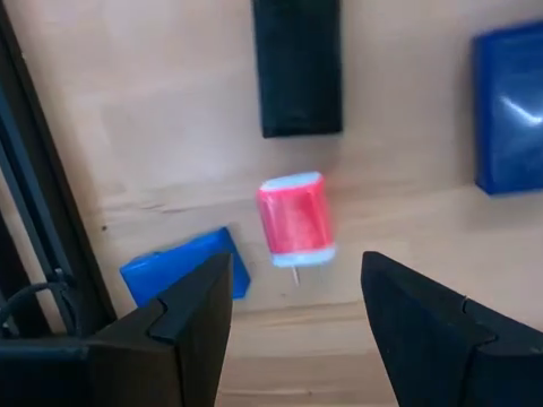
[INFO] lens-to-black block at pixel x=298, y=68 distance: 0.146 m.
[INFO] gripper aim correction toward the black block at pixel x=298, y=68: Right: 0.005 m; up: 0.057 m.
[INFO] the dark blue block at pixel x=533, y=102 from gripper fingertips: 0.107 m.
